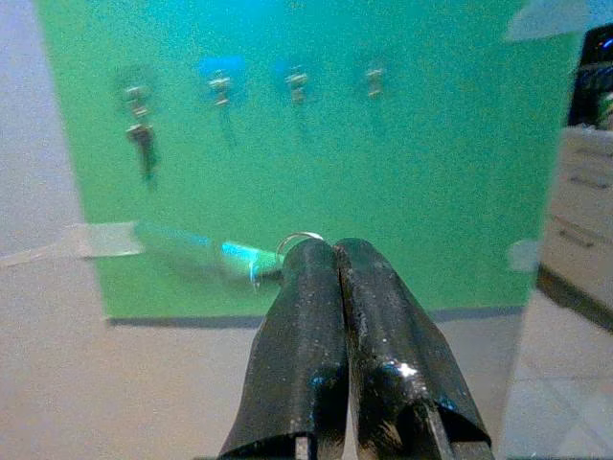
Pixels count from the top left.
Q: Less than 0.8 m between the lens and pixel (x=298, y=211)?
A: Yes.
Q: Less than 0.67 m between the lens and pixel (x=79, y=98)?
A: Yes.
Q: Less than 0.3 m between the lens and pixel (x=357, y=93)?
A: No.
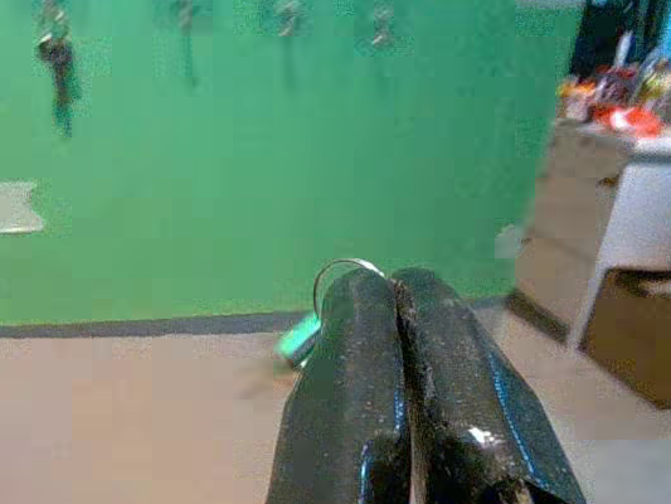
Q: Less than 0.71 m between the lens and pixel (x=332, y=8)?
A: Yes.
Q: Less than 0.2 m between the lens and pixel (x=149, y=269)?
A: No.
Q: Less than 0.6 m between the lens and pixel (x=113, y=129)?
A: Yes.
